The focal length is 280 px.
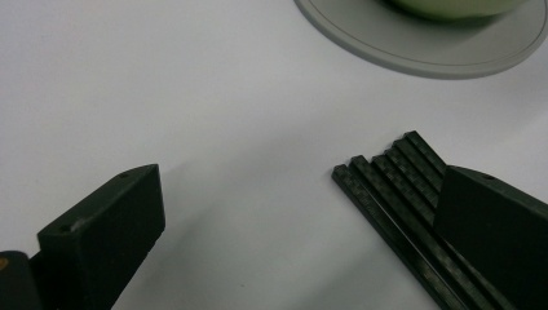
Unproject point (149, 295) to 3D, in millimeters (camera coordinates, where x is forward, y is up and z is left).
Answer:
(95, -48, 42)

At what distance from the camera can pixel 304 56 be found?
0.145 metres

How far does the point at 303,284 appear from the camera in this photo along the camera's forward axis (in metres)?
0.098

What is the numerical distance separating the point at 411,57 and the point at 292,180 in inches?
3.58

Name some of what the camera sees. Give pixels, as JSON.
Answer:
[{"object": "bowl", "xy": [453, 4]}]

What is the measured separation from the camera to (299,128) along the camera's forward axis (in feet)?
0.412

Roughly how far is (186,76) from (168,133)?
3.2 centimetres

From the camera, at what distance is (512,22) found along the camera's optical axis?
15.6 cm

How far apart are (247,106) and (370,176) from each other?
62 millimetres

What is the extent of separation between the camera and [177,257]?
0.329ft

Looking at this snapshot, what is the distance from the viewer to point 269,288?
0.319 ft

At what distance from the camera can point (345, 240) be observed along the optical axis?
0.345 ft

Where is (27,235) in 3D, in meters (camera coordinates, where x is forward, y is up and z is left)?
(0.102, -0.030, 0.090)

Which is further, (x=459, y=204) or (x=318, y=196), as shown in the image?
(x=318, y=196)

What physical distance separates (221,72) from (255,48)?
0.024 meters

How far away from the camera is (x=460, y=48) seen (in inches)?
5.75

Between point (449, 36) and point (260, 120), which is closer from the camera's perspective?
point (260, 120)

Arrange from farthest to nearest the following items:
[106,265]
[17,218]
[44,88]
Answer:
[44,88], [17,218], [106,265]
